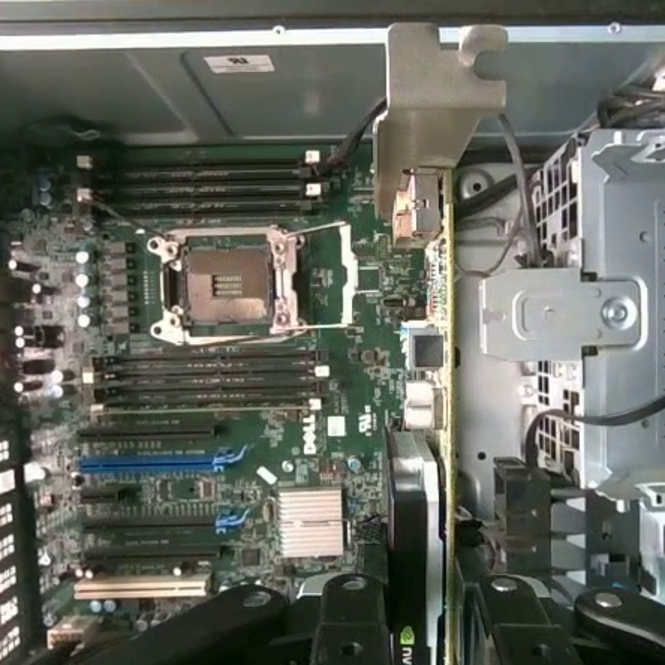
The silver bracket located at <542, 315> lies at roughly 31.3 cm from the camera.
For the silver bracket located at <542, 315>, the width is 4.8 cm.
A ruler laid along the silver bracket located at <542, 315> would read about 8.5 cm.
